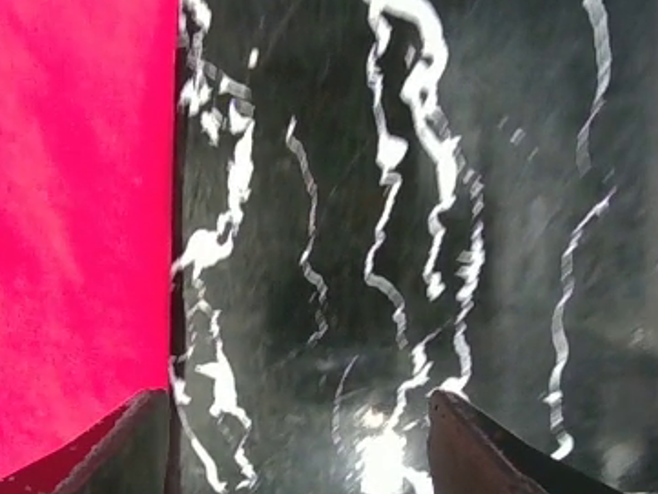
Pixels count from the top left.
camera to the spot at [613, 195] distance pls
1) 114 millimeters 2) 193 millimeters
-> 2
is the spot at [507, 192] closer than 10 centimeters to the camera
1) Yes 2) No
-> 2
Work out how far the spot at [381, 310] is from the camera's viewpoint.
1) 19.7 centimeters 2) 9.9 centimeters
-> 1
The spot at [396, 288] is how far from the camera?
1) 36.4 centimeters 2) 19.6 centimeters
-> 2
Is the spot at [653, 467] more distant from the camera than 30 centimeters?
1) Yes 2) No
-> 2
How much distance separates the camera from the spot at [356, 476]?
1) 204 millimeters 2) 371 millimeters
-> 1
